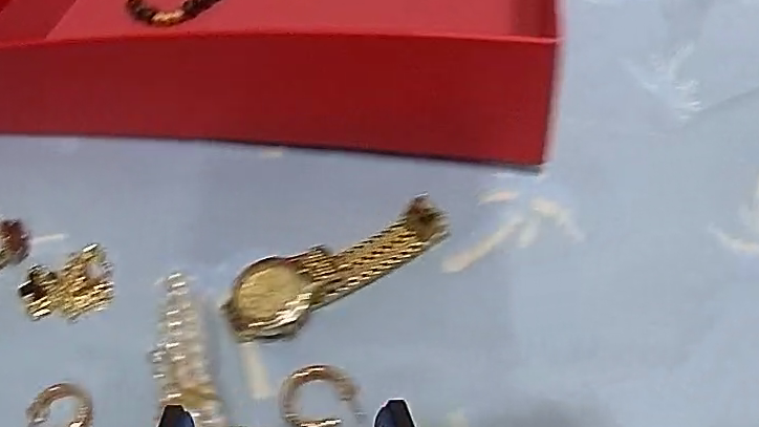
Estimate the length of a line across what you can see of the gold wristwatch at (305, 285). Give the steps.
Actual size ≈ 6.9 cm
Edges: (228, 316), (447, 229)
Size in pixels = sqrt((447 - 228)^2 + (316 - 229)^2) = 236 px
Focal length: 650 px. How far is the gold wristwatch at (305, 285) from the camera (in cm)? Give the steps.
Distance = focal length * actual size / size in pixels = 650 * 6.9 / 236 = 19.0 cm
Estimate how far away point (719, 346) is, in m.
0.149
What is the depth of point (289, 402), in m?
0.161
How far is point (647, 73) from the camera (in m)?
0.222
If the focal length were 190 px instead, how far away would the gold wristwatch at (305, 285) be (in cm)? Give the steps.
Distance = focal length * actual size / size in pixels = 190 * 6.9 / 236 = 5.6 cm
